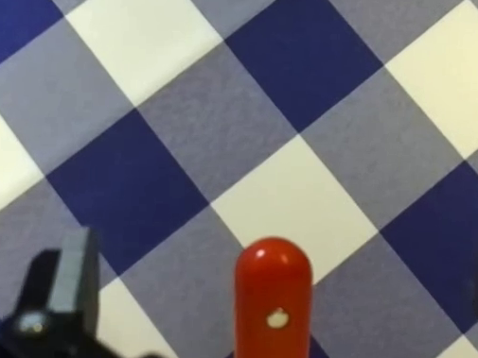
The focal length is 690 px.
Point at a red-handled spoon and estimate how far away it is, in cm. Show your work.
Location: (274, 334)
Edge pixels: (234, 326), (310, 327)
Size in the image = √((310 − 234)² + (327 − 326)²) = 76 px
Actual size ≈ 1.7 cm
Distance from the camera = focal length × actual size ÷ size in the image = 690 × 1.7 ÷ 76 = 15.4 cm
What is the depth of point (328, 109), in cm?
24.9
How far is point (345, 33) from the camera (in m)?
0.254
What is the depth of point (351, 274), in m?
0.239
